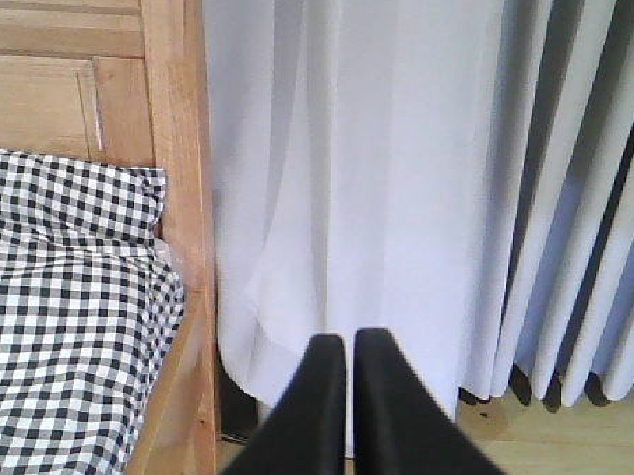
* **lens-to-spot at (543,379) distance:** 1367 millimeters
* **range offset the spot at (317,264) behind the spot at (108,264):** 237 millimeters
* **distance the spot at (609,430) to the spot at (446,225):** 638 millimeters
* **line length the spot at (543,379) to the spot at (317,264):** 592 millimeters
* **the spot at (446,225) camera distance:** 1048 millimeters
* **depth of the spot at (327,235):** 1016 millimeters
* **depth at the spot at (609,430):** 1370 millimeters
